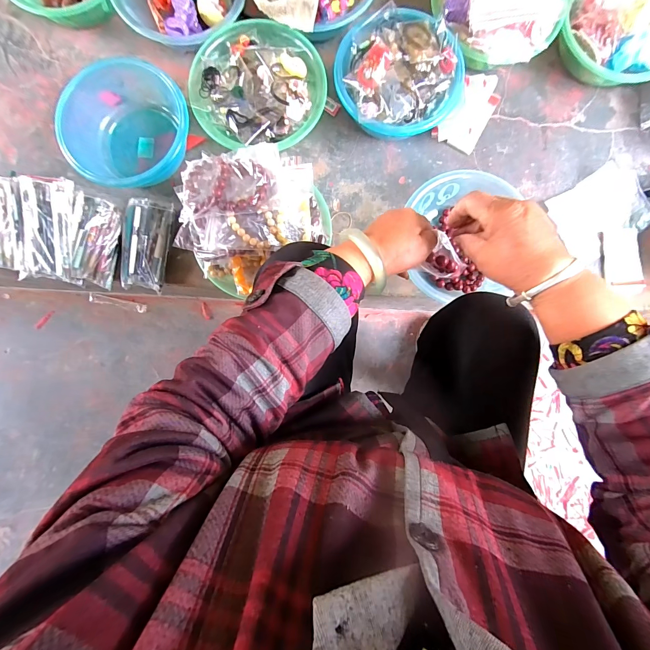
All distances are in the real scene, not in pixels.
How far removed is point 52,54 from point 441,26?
743mm

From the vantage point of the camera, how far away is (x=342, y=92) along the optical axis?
56.5cm

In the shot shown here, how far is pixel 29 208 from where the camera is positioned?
50.9 centimetres

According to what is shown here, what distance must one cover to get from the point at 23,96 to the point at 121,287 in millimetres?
422

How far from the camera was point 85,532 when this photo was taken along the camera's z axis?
0.508 feet

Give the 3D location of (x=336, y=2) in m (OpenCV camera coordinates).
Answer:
(0.021, -0.575, 0.568)

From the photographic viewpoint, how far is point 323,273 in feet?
0.992

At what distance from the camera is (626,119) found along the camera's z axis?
0.651 meters

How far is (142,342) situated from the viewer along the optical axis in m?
0.789

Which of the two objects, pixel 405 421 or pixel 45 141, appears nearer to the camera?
pixel 405 421

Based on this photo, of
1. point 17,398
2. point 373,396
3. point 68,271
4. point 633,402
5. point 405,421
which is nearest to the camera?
point 633,402

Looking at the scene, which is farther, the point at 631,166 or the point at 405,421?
the point at 631,166

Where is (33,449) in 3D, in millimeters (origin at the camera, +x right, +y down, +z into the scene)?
(-697, 299, 763)

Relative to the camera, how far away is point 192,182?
47.7 cm

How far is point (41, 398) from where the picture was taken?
0.783 meters

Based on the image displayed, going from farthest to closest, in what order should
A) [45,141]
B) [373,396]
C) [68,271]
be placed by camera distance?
[45,141]
[68,271]
[373,396]

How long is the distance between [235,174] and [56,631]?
48.4 centimetres

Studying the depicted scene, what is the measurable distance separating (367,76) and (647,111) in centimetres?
58.8

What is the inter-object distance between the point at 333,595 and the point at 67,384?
907mm

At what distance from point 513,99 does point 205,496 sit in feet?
2.794

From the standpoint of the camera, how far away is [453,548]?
0.591 feet

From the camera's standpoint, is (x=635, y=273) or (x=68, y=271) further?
(x=635, y=273)

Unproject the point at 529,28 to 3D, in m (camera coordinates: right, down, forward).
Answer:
(0.356, -0.516, 0.554)
